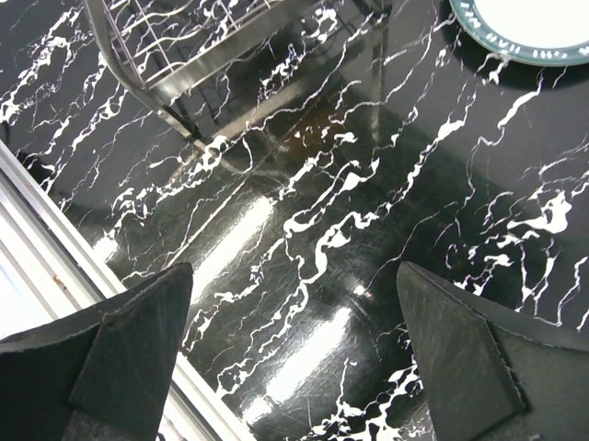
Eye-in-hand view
(1) Find the distance between pixel [345, 281] and the camera. Answer in a sentence.
Solution: It's about 35.6 cm away.
(2) Camera distance of pixel [109, 338]? Answer in a sentence.
Solution: The camera is 8.4 cm from pixel [109, 338].
(3) What's the range from the camera to pixel [213, 85]? Answer in a sentence.
Solution: I'd estimate 42.5 cm.
(4) distance camera pixel [214, 18]
Answer in a sentence.
Solution: It's roughly 44.1 cm from the lens.
(5) From where this photo was taken, how far away is pixel [282, 367]? Answer in a sentence.
Solution: Pixel [282, 367] sits about 35.5 cm away.
(6) Taking depth into account, what's the distance between pixel [433, 295] and pixel [428, 293]? Tell me briefly.
Solution: Just about 0.4 cm.
(7) 7 cm — is pixel [433, 295] closer than that to the camera? Answer yes or no.
Solution: No
(8) Can you tell how far pixel [428, 293] is from the camera? Tell me briefly.
Solution: Approximately 11.4 cm.
